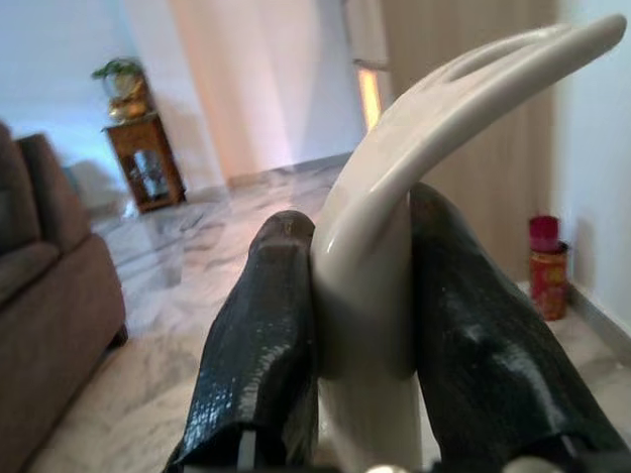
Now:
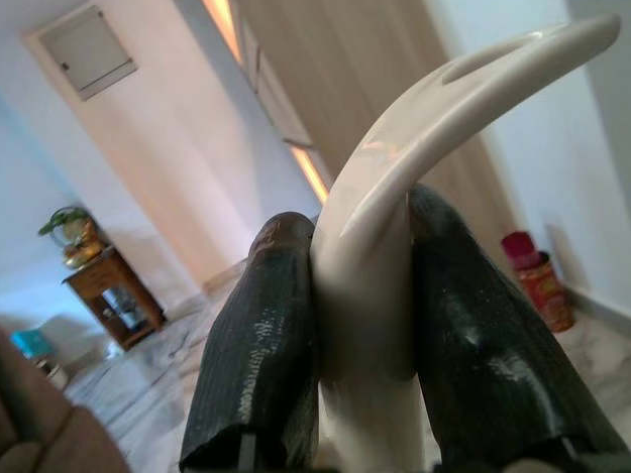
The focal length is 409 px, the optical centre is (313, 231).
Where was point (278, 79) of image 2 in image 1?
out of view
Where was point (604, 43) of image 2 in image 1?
on the gripper
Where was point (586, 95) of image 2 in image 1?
out of view
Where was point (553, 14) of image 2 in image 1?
out of view
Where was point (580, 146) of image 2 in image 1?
out of view
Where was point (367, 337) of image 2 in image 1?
on the gripper
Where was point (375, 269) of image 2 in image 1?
on the gripper
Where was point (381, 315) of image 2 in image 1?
on the gripper
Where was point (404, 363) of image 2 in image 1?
on the gripper
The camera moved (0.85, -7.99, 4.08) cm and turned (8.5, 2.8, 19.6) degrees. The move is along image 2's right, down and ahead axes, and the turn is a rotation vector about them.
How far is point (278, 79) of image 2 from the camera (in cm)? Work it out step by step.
In image 1: out of view, so can't triangulate
Depth by eye ≈ 104.6 cm
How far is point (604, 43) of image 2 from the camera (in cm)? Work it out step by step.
In image 1: it moves with the camera, so can't triangulate
Depth by eye ≈ 8.0 cm
